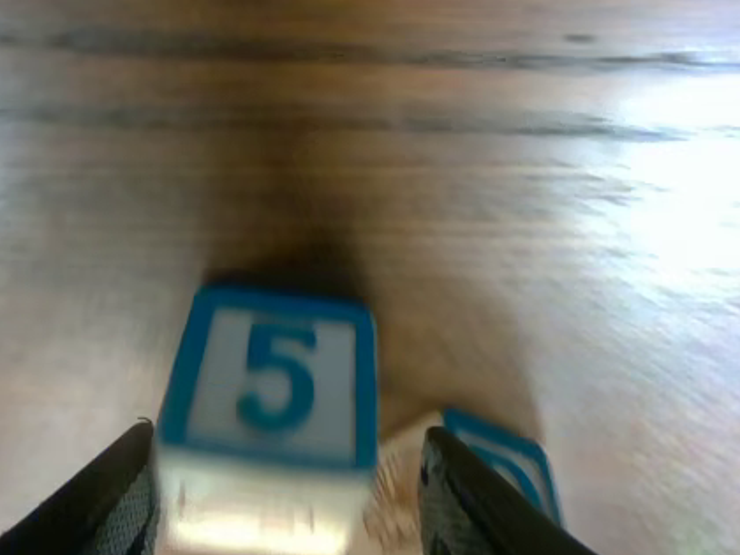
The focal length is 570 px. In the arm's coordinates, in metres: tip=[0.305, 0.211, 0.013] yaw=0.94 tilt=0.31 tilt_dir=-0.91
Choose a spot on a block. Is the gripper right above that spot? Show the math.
Block: pixel (266, 443)
Spot straight below the gripper: (286, 454)
Offset right in the picture ≈ -0.002 m
Offset up in the picture ≈ 0.020 m
Picture right, in the arm's axes = (cos(yaw), sin(yaw)) = (cos(0.94), sin(0.94)) = (0.590, 0.808)
Picture up, in the arm's axes = (-sin(yaw), cos(yaw)) = (-0.808, 0.590)
Move = offset right × picture right + offset up × picture up = -0.002 × (0.590, 0.808) + 0.020 × (-0.808, 0.590) = (-0.017, 0.010) m
New position = tip + move = (0.305, 0.211) + (-0.017, 0.010) = (0.288, 0.221) m
Distance to move = √((-0.017)² + 0.010²) = 0.01972 m
Lined up (within 0.02 m)? 0.01972 < 0.02, so yes
